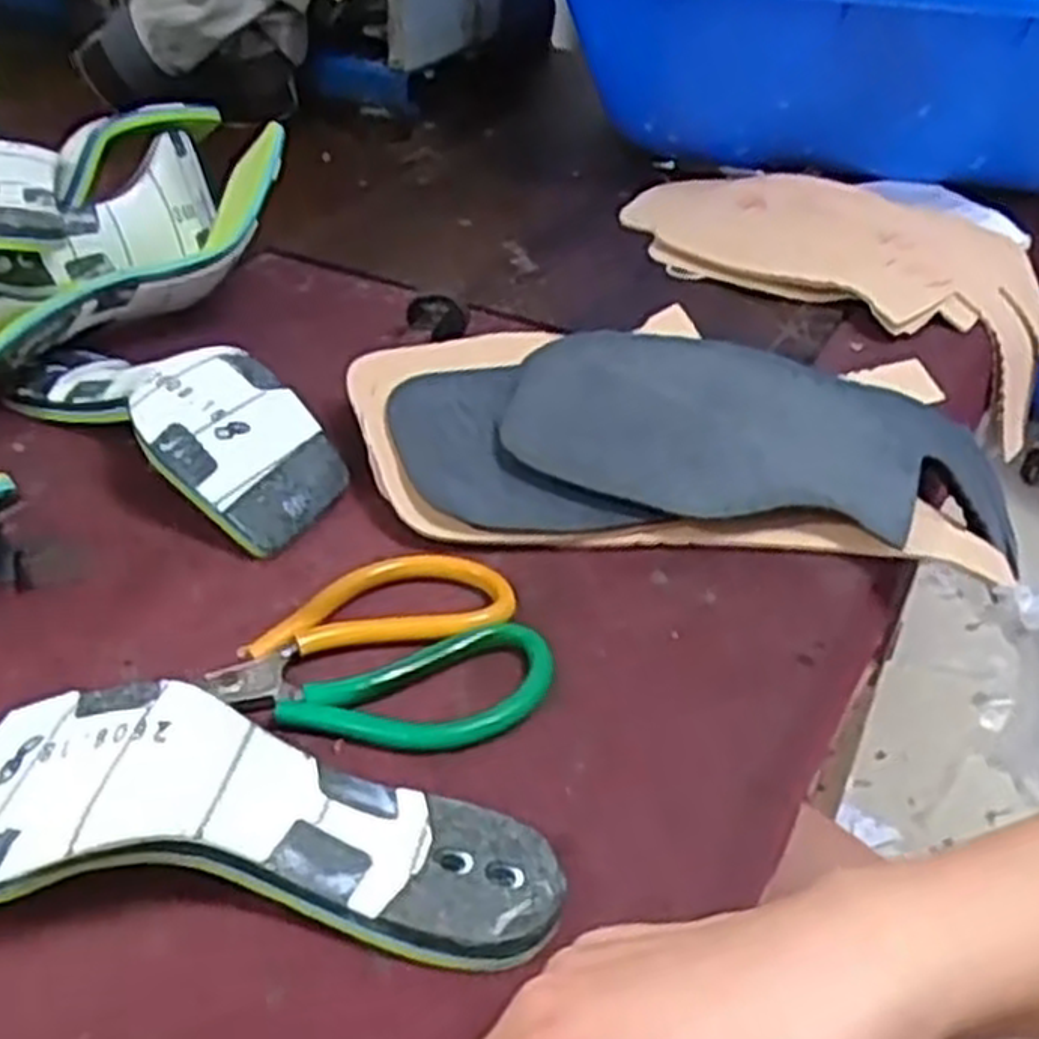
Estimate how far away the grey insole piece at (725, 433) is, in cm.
55.4
